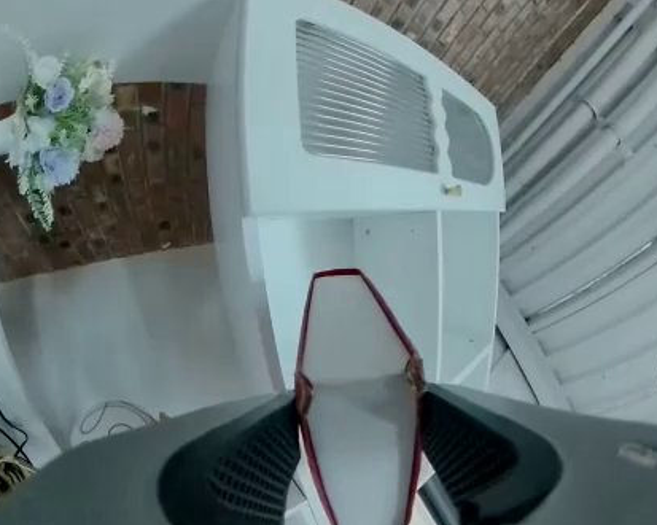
How far from the camera would you say pixel (325, 101) is? 25.8 cm
between pixel (546, 253) and pixel (511, 113) which is further from camera pixel (546, 253)
Is pixel (330, 94) at a shallower depth than pixel (425, 322)? Answer yes or no. yes
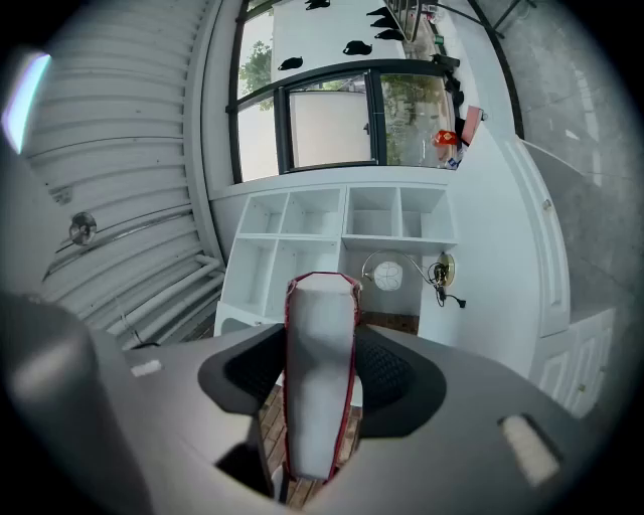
How far from the camera would you say pixel (396, 304) is? 118.6 cm
between pixel (203, 183) and pixel (441, 205) which is further from camera pixel (203, 183)
Is pixel (256, 294) at a shallower depth than pixel (385, 239)? Answer yes or no. no
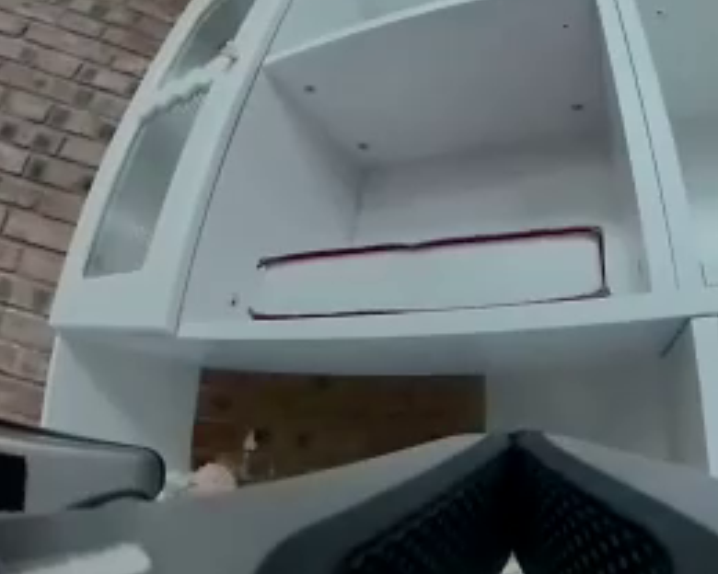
How far from the camera would you say pixel (316, 111) is? 56.5 cm
between pixel (175, 467) and pixel (686, 15) which is further from camera pixel (175, 467)
Is pixel (517, 252) at a shallower depth than pixel (539, 84)? Answer yes or no. yes
